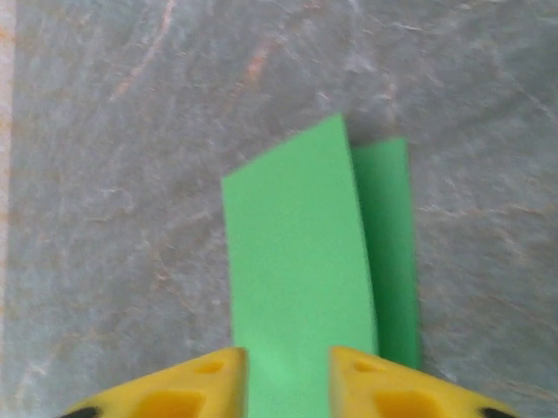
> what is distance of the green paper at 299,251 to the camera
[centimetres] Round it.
Around 18 cm
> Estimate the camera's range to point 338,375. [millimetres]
Around 81 mm
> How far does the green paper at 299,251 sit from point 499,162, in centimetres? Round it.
Around 9 cm
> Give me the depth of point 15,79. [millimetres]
Around 589 mm
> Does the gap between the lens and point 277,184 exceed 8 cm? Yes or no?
Yes
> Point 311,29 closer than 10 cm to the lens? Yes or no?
No
